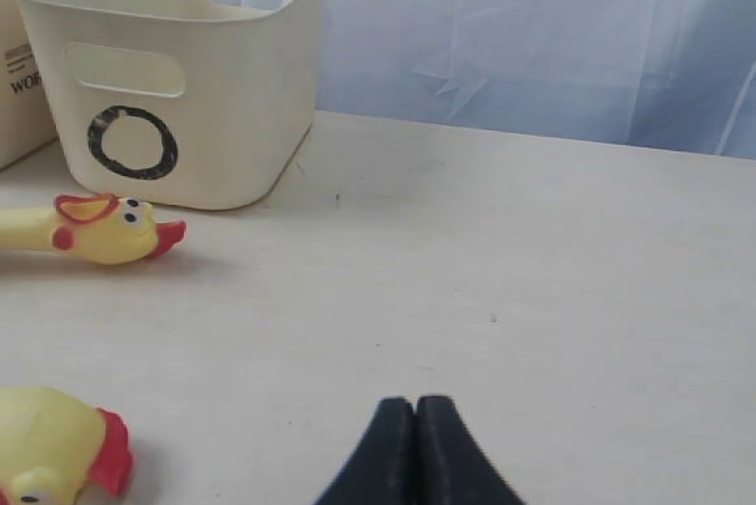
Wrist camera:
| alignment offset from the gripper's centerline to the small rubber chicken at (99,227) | 188 millimetres to the left and 41 millimetres down |
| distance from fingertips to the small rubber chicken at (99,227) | 339 millimetres |
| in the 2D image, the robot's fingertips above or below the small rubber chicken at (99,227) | below |
